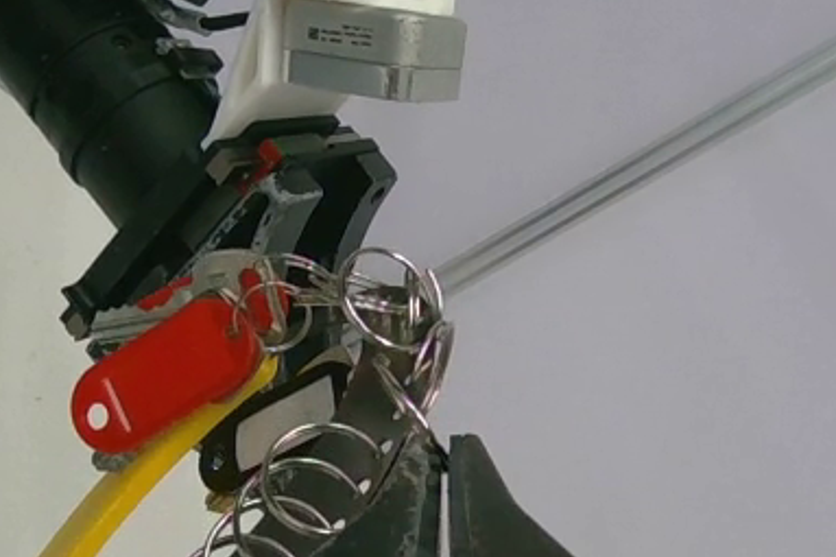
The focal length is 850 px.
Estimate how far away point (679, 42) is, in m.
0.890
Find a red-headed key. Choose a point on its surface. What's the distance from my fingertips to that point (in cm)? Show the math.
Where the fingertips would meet: at (446, 454), depth ≈ 14.9 cm
Red-headed key: at (186, 363), depth ≈ 19.7 cm
Forward = object depth - fingertip depth = 19.7 - 14.9 = 4.8 cm
Right of the fingertips ≈ -6.1 cm
Down from the fingertips ≈ -1.5 cm
Total distance = sqrt(forward^2 + right^2 + down^2) = sqrt(4.8^2 + (-6.1)^2 + (-1.5)^2) = 7.9 cm
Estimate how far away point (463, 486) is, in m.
0.114
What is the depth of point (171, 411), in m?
0.198
